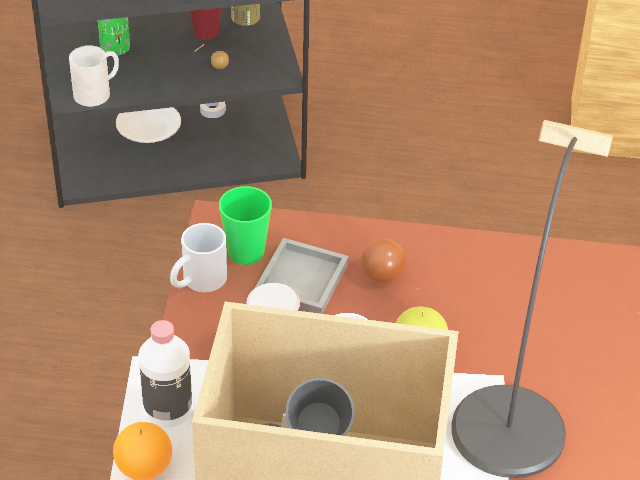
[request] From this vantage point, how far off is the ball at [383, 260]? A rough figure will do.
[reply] It's about 2.3 meters away.
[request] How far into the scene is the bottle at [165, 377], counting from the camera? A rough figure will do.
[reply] The depth is 2.0 meters.
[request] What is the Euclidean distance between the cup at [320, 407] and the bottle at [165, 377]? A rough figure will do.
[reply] Just about 0.2 meters.
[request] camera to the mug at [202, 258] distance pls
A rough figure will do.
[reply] 2.3 meters, roughly.
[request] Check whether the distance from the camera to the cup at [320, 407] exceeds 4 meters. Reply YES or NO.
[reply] NO.
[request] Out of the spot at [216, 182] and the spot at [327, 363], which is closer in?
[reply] The spot at [327, 363] is closer.
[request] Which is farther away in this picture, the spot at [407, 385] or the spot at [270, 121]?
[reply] Farther: the spot at [270, 121]
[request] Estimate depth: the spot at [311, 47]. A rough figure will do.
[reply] The camera is 3.9 meters from the spot at [311, 47].
